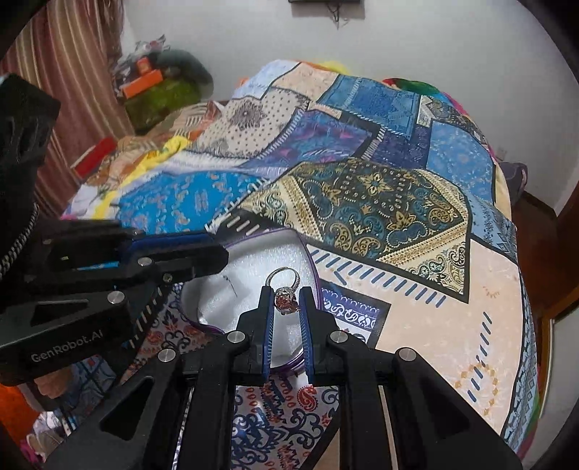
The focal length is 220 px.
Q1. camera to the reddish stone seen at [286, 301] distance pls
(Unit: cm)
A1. It's roughly 12 cm from the lens.

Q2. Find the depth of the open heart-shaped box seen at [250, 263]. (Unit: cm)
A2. 16 cm.

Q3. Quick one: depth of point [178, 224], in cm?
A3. Approximately 25 cm.

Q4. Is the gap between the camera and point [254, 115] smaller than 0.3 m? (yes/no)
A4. no

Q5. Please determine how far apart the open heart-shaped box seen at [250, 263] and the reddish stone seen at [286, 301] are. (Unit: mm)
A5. Roughly 50 mm in a straight line.

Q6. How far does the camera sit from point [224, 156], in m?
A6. 0.44 m or so.

